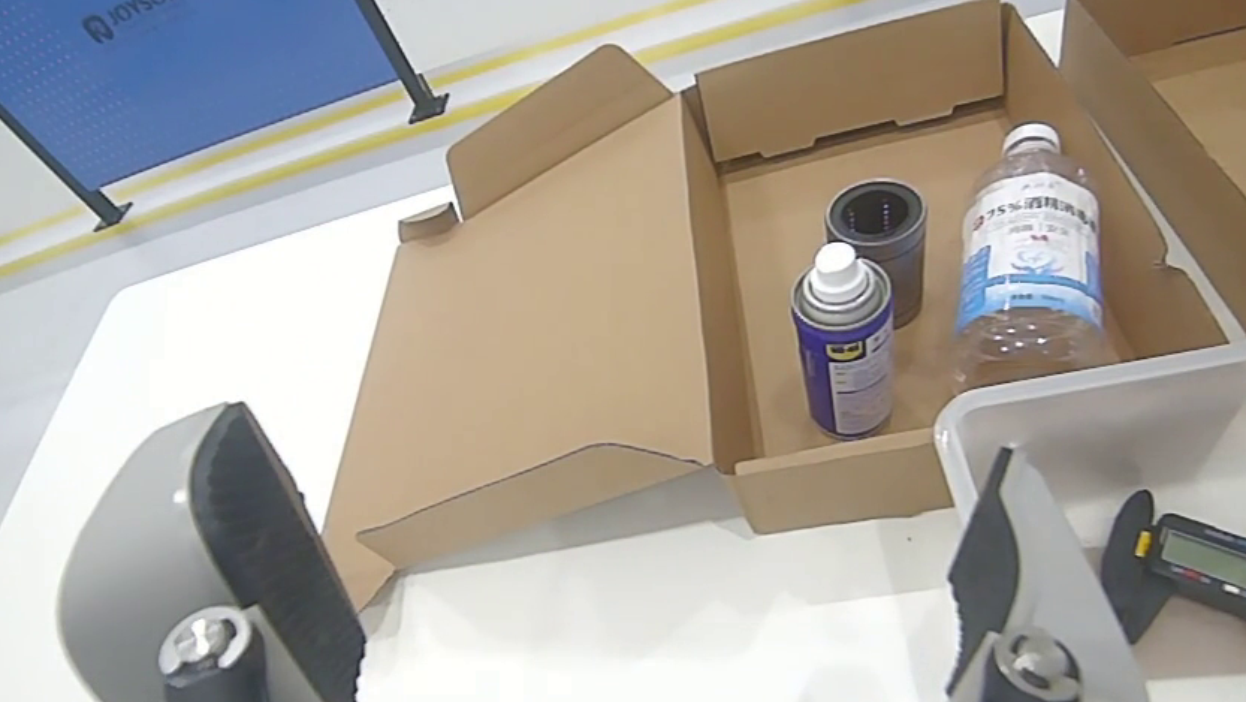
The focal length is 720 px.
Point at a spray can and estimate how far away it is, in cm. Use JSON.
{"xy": [845, 315], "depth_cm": 30.9}
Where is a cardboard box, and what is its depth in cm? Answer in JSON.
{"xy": [587, 331], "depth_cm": 41.9}
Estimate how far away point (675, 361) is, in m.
0.366
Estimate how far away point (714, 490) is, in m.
0.390
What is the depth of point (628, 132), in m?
0.507
